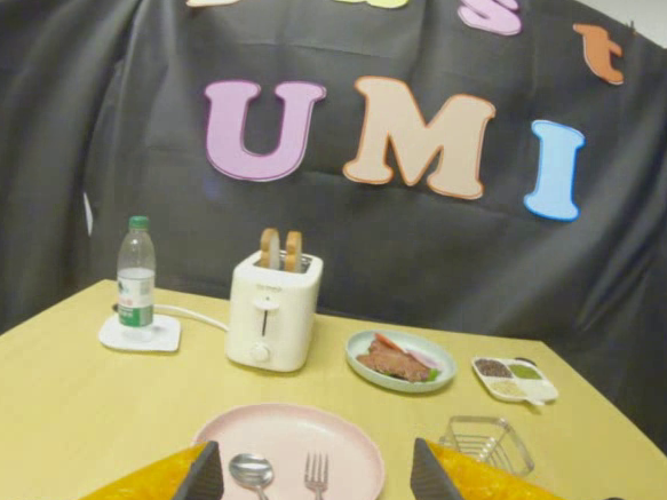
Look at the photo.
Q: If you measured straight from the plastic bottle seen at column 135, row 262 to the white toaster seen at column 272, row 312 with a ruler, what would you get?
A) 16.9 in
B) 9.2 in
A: B)
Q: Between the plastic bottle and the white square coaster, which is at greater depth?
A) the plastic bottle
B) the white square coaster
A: B)
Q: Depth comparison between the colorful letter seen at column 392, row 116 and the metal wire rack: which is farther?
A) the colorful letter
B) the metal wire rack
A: A)
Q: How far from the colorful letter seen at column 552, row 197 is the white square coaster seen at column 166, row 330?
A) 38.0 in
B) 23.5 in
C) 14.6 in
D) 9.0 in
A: A)
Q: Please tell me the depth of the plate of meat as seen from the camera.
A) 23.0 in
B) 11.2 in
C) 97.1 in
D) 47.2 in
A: A)
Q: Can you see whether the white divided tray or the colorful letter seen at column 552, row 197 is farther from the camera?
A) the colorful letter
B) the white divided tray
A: A)
